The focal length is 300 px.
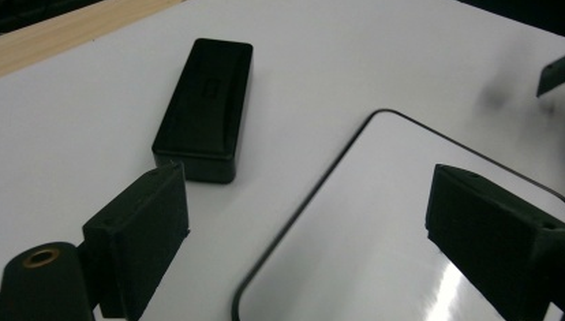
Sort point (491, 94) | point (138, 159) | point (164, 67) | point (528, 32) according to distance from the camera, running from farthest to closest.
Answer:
point (528, 32) > point (491, 94) > point (164, 67) > point (138, 159)

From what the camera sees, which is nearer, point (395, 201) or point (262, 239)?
point (262, 239)

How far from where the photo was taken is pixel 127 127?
219 millimetres

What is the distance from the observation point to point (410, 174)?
217 mm

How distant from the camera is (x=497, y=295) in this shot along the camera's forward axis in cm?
7.1

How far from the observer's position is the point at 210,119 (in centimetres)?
19.4

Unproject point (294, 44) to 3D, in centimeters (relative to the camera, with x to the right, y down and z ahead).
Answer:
(1.2, -12.1, 30.8)

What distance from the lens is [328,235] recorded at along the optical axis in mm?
181

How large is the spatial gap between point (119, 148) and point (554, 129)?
37.3cm

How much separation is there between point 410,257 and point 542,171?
15.4cm

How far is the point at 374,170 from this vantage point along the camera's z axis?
0.215 meters

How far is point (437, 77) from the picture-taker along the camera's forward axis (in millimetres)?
303

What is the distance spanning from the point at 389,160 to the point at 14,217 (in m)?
0.244

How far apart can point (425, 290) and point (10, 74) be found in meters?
0.343

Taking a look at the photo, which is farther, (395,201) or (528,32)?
(528,32)

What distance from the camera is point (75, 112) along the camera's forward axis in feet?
0.731

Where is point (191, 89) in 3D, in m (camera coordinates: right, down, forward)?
(-0.064, -0.050, 0.209)

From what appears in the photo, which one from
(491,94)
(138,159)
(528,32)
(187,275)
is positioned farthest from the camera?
(528,32)

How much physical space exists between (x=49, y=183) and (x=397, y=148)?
24.3 centimetres

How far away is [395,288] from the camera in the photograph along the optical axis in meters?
0.166

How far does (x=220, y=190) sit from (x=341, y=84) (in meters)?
0.157

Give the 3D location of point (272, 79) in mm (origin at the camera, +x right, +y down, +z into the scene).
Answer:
(-9, -73, 270)
